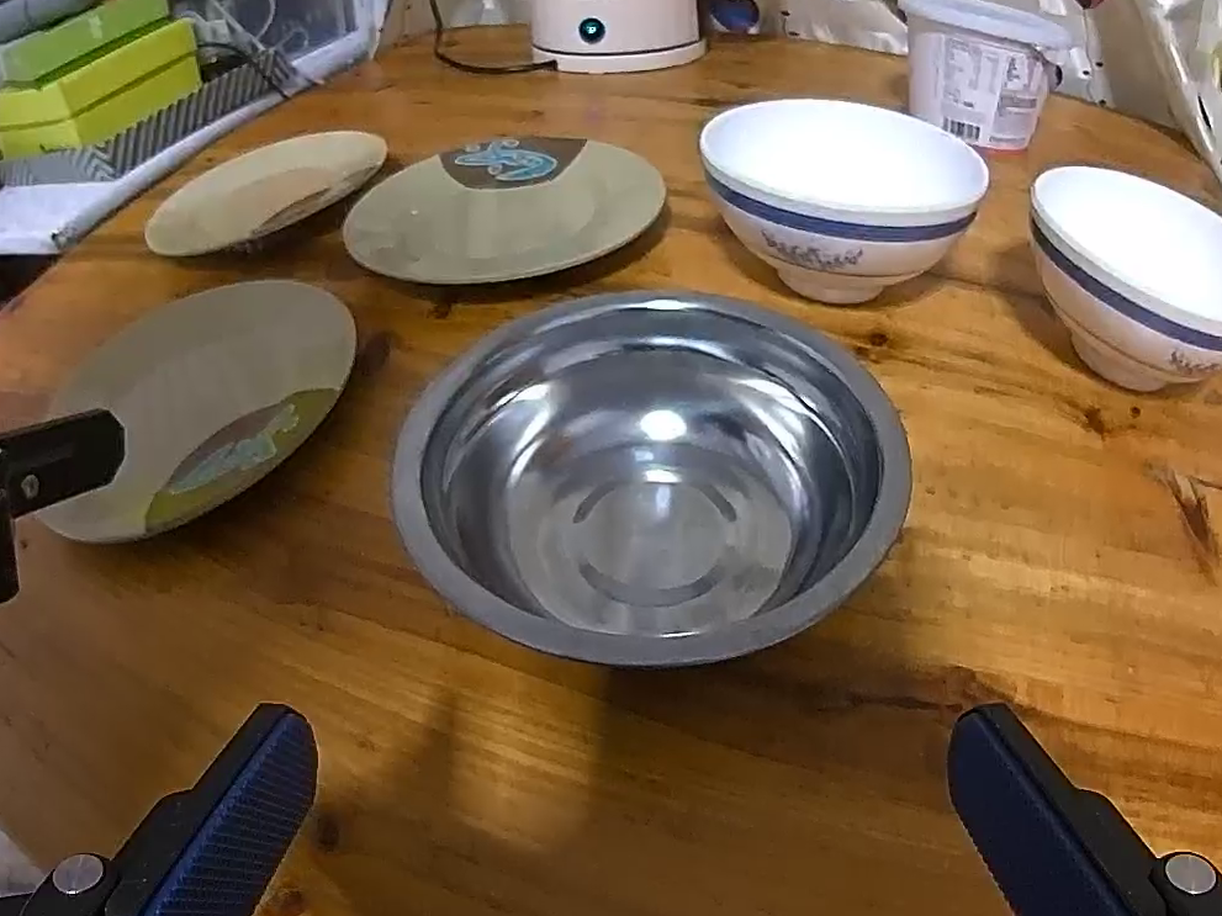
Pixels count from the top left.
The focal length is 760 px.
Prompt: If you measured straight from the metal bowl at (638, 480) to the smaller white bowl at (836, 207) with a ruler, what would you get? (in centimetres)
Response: Straight line: 11.1 cm.

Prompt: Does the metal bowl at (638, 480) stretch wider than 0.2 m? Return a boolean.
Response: false

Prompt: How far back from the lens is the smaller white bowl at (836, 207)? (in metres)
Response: Approximately 0.229 m.

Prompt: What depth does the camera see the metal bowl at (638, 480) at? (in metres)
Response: I'd estimate 0.229 m.

